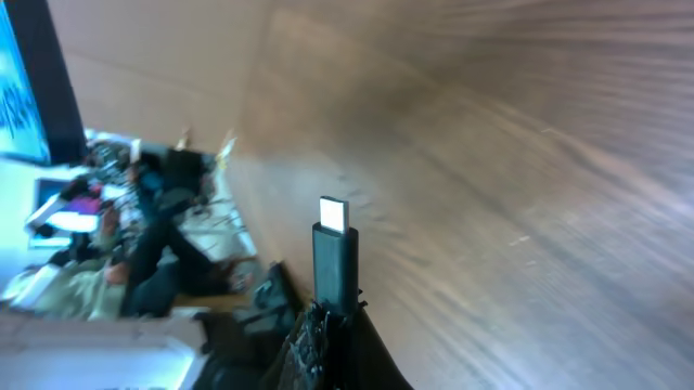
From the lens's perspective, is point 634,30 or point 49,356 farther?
point 49,356

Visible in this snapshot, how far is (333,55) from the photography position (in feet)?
1.78

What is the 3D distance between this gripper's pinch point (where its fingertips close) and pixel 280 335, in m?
0.40

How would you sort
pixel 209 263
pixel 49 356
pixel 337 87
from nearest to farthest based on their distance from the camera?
pixel 49 356
pixel 337 87
pixel 209 263

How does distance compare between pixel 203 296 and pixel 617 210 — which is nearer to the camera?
pixel 617 210

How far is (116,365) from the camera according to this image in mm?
325

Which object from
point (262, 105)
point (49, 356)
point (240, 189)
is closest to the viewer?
point (49, 356)

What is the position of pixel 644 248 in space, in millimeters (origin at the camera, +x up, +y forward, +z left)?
(-36, 223, -192)

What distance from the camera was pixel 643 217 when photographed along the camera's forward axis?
0.23 meters

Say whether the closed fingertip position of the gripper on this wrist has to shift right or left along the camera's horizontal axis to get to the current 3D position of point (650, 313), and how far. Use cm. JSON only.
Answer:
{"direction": "right", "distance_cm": 19.1}

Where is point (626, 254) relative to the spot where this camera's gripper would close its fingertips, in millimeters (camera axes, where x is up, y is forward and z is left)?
(-5, 135, -186)

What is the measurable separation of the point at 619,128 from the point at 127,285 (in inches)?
73.00

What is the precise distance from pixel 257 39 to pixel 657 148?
774mm

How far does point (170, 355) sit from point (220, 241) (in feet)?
7.74

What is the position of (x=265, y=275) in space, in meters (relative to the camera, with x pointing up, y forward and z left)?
(-0.136, 0.580, 0.130)

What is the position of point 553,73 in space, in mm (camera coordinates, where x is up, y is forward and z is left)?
(96, 280, -168)

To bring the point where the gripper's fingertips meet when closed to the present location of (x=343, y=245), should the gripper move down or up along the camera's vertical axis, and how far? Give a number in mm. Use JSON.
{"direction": "up", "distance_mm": 23}

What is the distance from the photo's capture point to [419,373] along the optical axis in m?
0.35

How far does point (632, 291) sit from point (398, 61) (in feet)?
1.06

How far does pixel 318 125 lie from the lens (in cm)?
55.6

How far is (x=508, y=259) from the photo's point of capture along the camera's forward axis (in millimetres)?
292

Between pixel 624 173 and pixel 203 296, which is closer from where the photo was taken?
pixel 624 173

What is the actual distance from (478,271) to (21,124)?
1.030 feet

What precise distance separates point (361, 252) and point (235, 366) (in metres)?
0.19

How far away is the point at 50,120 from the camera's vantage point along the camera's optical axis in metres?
0.07

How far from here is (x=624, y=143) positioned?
23.8 centimetres

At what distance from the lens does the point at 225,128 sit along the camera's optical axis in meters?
0.84
